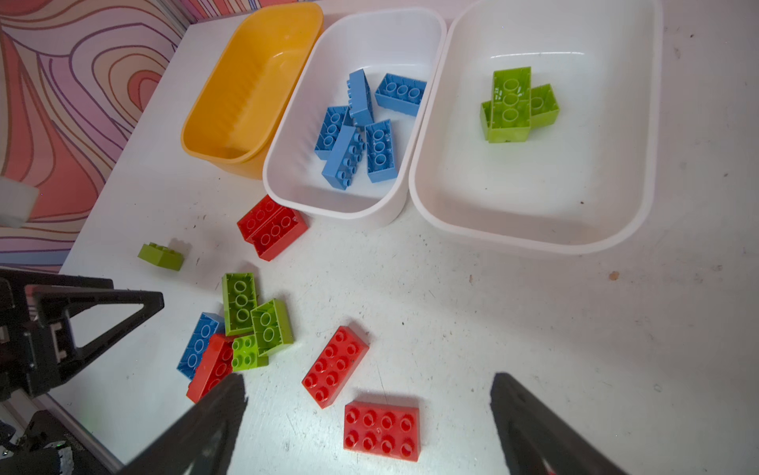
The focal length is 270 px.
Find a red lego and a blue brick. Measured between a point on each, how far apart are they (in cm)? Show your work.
Red lego: pixel (338, 360), depth ≈ 24.8 cm
Blue brick: pixel (380, 149), depth ≈ 31.1 cm
Difference in the image plane ≈ 20.7 cm
Depth difference = 31.1 - 24.8 = 6.3 cm
Total distance = √(difference in the image plane² + depth difference²) = √(20.7² + 6.3²) = 21.6 cm
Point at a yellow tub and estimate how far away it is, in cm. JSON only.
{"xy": [235, 114], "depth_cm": 43.3}
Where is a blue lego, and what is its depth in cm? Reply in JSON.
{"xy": [399, 94], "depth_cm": 31.7}
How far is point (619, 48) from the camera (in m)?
0.247
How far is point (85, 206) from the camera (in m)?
0.553
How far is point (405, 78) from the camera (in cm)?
32.1
